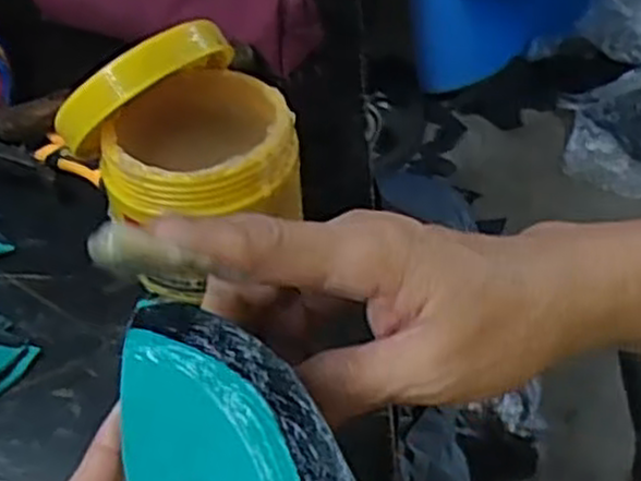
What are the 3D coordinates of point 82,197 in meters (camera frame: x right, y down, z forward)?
(-0.140, -0.025, 0.486)

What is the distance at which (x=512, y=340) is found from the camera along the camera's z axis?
270 millimetres

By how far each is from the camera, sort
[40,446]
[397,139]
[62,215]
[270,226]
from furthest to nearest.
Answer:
[397,139], [62,215], [40,446], [270,226]

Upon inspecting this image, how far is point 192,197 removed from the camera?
370 mm

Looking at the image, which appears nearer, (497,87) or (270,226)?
(270,226)

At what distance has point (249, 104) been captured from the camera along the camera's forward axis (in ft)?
1.38

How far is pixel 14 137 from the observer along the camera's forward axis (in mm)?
497

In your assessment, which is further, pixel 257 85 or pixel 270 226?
pixel 257 85

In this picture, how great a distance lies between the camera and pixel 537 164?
159.1 cm

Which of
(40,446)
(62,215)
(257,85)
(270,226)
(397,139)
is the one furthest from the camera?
(397,139)

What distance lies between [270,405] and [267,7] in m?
0.38

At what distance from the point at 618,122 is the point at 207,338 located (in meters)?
1.49

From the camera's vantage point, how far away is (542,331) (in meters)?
0.27

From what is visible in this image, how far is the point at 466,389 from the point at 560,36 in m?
1.60

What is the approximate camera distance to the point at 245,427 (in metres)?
0.23

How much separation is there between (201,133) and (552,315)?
0.22 metres

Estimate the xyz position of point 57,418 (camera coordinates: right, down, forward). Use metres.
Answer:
(-0.121, 0.082, 0.382)

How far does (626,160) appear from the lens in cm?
156.9

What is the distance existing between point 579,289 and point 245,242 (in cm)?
11.6

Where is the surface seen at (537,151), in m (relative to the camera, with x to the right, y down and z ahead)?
(0.422, -0.174, 1.631)

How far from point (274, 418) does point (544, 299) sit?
4.03 inches

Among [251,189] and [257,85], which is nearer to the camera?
[251,189]

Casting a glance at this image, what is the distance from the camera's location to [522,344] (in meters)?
0.27
